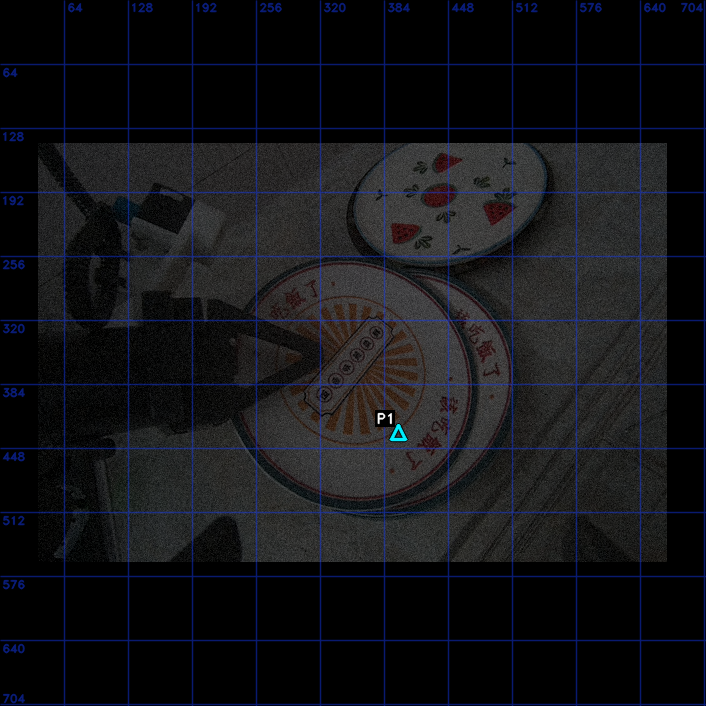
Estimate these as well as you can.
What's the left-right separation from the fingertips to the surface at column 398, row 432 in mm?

To line the gripper up with the surface at column 398, row 432, it needs to move 7 mm to the right.

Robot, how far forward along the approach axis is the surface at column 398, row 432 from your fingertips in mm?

To be level with the surface at column 398, row 432, the gripper must still advance 137 mm.

